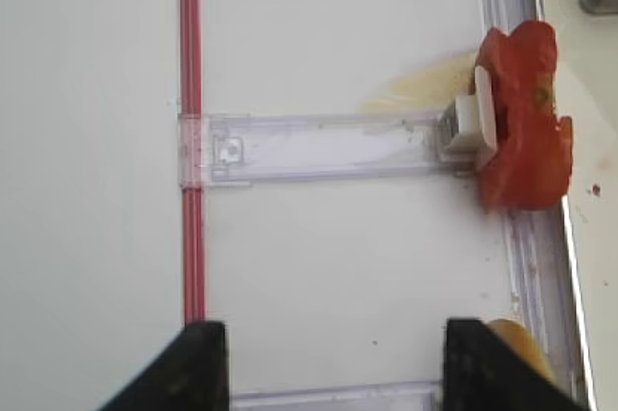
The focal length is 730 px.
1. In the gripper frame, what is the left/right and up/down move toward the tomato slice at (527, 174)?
Go 8.9 centimeters right and 3.8 centimeters down.
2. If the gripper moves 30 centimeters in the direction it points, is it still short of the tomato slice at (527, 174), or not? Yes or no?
no
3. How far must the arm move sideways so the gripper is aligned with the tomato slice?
Estimate: 8.9 centimeters right.
